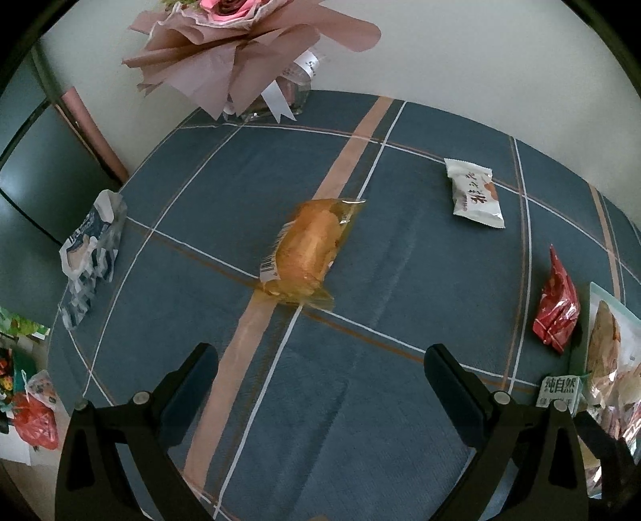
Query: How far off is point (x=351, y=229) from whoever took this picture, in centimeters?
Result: 22.6
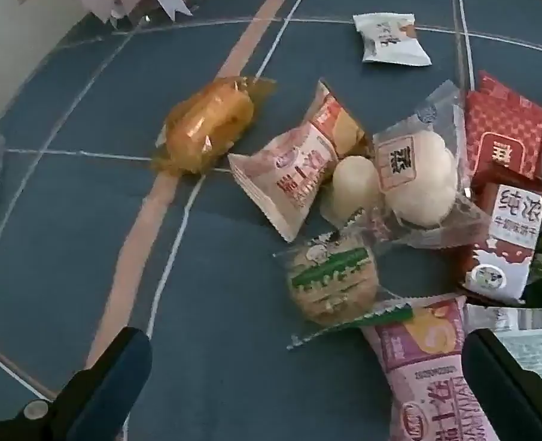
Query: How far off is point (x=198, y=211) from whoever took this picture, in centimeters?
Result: 26.4
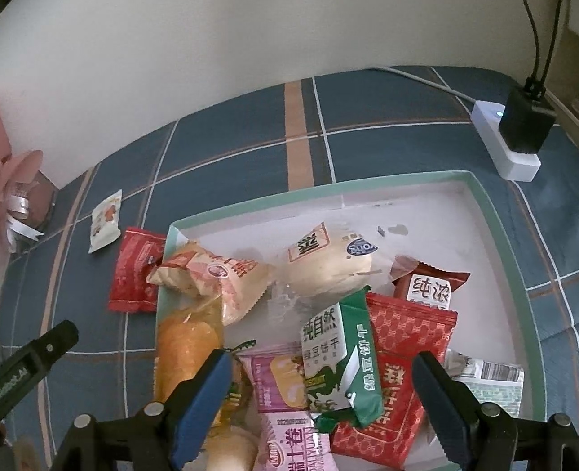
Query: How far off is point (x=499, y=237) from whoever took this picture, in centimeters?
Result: 17.6
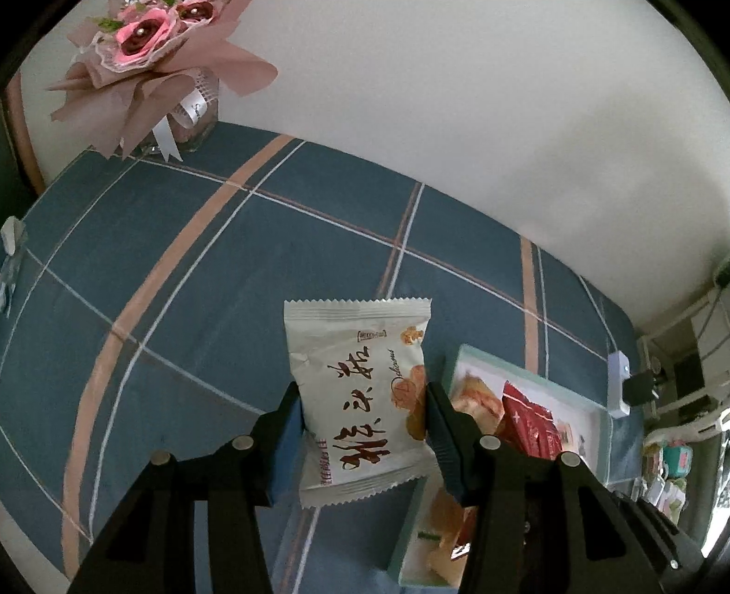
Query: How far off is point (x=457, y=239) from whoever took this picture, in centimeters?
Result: 37.5
